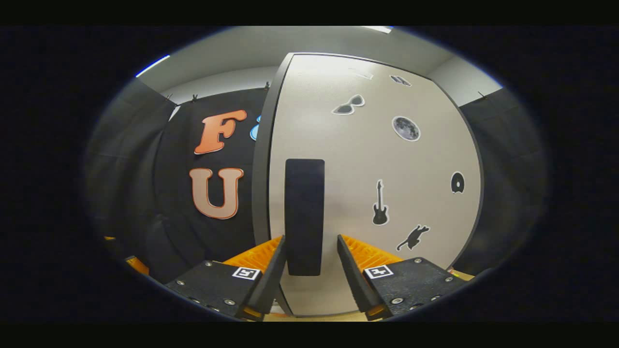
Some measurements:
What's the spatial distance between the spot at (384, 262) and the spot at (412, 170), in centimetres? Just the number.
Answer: 14
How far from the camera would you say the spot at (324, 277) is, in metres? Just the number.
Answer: 0.14
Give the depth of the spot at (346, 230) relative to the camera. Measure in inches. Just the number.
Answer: 6
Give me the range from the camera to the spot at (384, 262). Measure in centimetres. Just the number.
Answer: 8
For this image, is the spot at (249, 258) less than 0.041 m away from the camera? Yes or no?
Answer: No.
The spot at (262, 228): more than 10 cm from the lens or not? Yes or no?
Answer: Yes.
